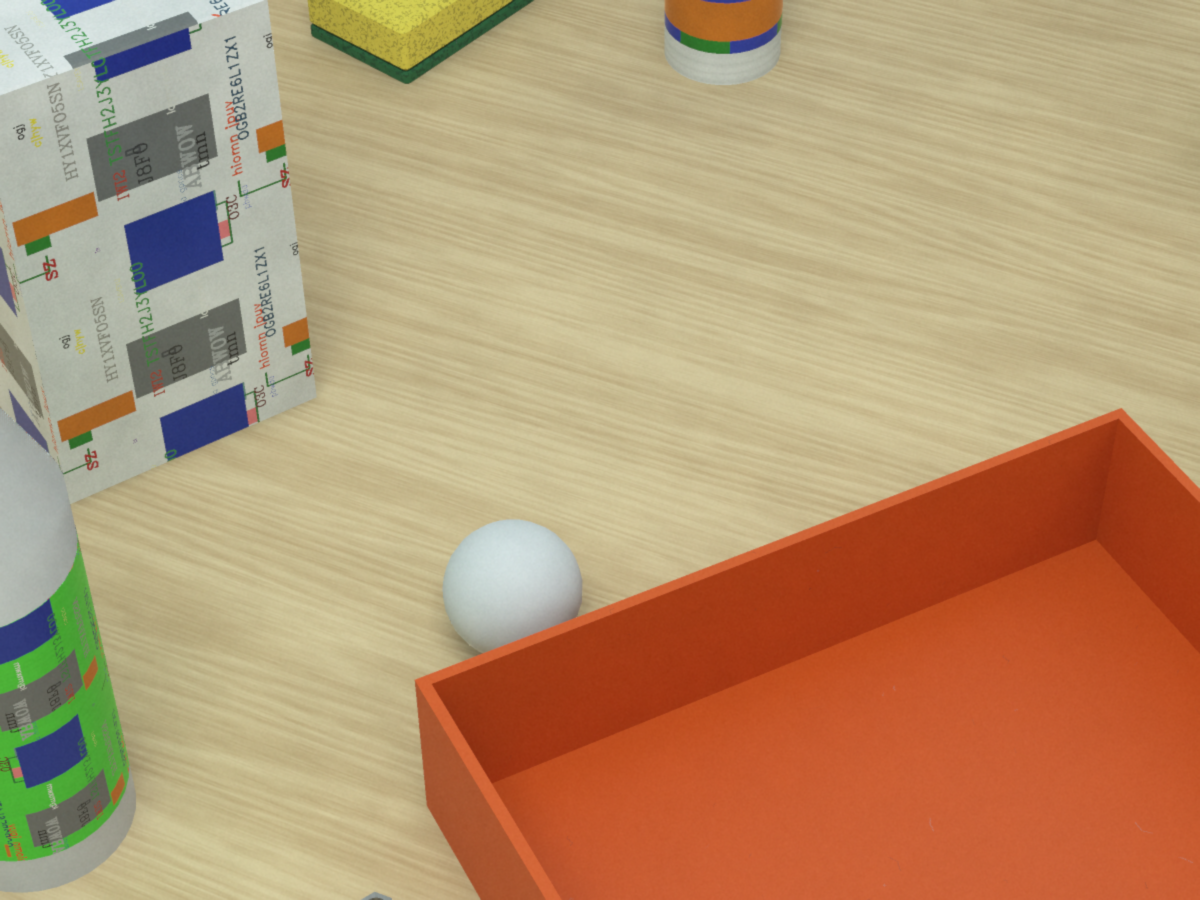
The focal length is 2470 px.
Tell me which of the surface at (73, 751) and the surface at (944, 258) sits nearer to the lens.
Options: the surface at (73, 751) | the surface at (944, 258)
the surface at (73, 751)
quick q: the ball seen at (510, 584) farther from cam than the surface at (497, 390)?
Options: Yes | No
No
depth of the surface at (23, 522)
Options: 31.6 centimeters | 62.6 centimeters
62.6 centimeters
